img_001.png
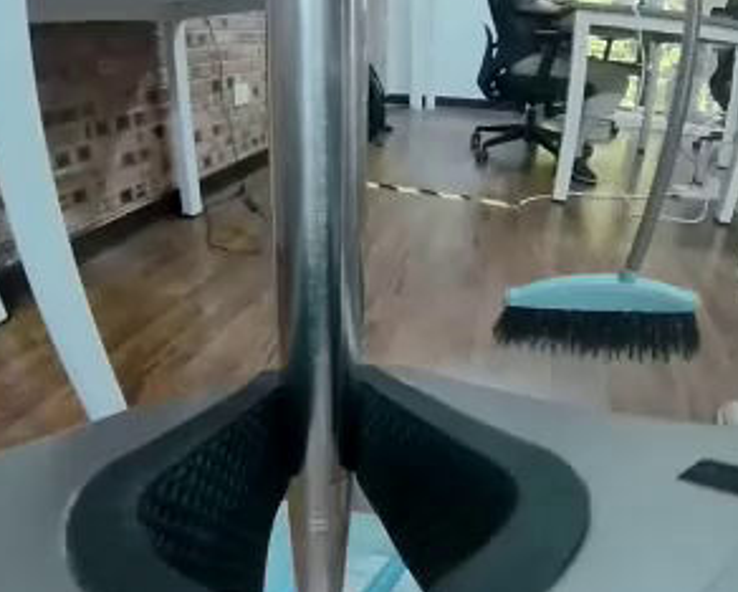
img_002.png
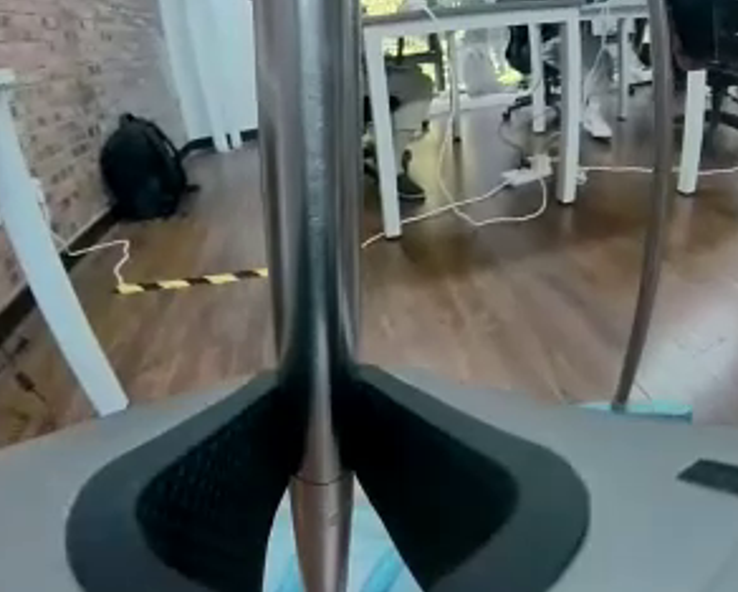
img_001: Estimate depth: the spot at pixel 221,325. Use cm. About 83.5 cm from the camera.
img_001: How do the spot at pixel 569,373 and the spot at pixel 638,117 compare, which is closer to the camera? The spot at pixel 569,373 is in front.
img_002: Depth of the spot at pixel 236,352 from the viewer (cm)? Roughly 95.7 cm from the viewpoint.
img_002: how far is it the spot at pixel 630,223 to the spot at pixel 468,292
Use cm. They're about 71.6 cm apart.
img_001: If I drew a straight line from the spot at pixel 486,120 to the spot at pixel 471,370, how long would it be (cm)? Estimated: 248.6 cm.
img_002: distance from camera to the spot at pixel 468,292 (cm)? The spot at pixel 468,292 sits about 108.4 cm away.
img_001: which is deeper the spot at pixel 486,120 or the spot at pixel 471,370 The more distant is the spot at pixel 486,120.
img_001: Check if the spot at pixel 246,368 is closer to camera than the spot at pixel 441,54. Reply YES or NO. YES
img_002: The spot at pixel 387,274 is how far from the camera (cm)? 119.2 cm, roughly.
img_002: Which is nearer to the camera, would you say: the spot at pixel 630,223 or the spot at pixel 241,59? Going with the spot at pixel 630,223.
